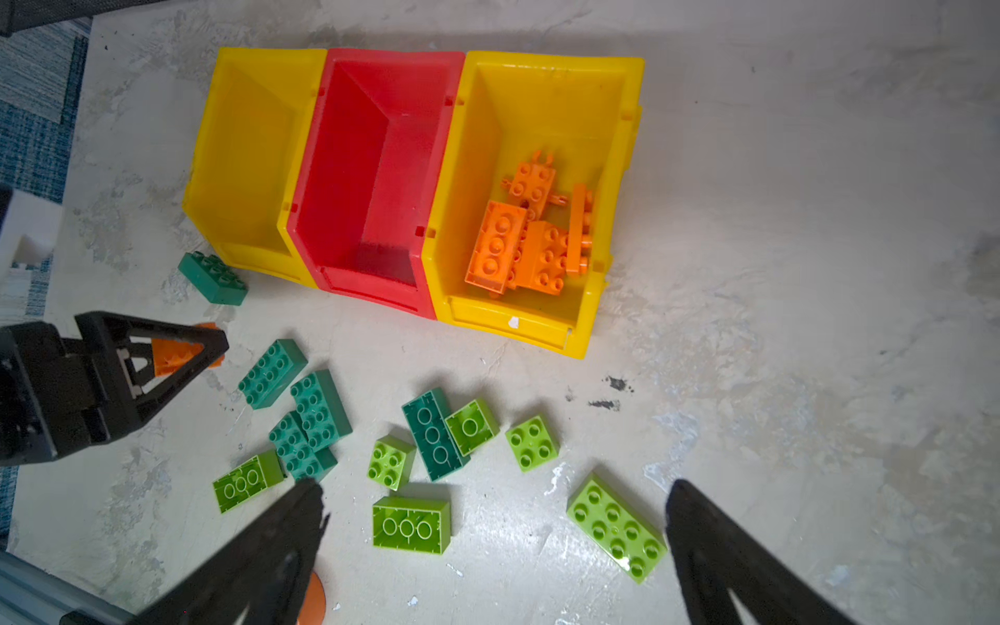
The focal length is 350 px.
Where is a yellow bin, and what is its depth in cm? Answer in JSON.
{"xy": [560, 105], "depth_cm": 25.9}
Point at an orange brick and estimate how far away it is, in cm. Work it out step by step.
Position in the image: (505, 217)
Edges: (484, 288), (508, 205)
Size in pixels = √((508 − 484)² + (288 − 205)²) = 86 px
True size ≈ 6.4 cm
Depth = focal length × true size ÷ size in pixels = 350 × 6.4 ÷ 86 = 26.0 cm
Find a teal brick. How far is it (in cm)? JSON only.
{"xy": [210, 274], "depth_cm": 36.2}
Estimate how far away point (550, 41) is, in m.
0.314
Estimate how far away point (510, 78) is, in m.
0.247
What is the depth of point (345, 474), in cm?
33.6
